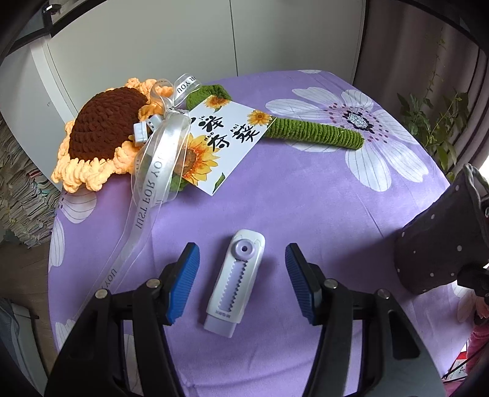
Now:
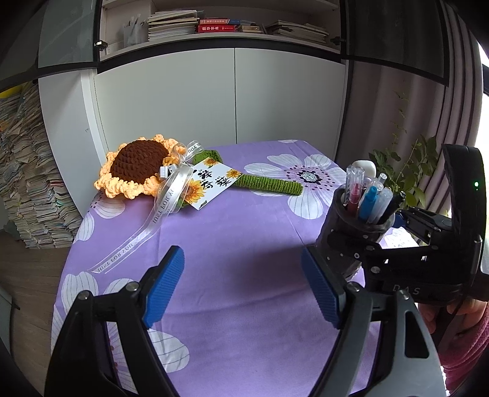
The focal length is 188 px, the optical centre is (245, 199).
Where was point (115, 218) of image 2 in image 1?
[87, 220]
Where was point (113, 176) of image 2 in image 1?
[71, 157]
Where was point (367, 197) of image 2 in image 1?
moved
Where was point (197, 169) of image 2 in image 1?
[197, 117]
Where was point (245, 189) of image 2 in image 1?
[279, 142]
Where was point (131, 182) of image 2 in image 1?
[95, 161]
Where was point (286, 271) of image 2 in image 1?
[368, 290]
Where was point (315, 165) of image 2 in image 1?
[357, 104]
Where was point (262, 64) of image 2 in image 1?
out of view
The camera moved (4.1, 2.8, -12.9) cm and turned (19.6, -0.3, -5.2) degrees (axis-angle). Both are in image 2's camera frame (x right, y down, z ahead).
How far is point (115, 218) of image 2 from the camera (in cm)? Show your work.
Same point in image 1: (87, 220)
Lens distortion: too large to triangulate
Depth by eye: about 27.7 cm
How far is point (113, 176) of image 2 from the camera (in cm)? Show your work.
Same point in image 1: (71, 157)
Lens distortion: too large to triangulate
Depth by eye: about 29.8 cm
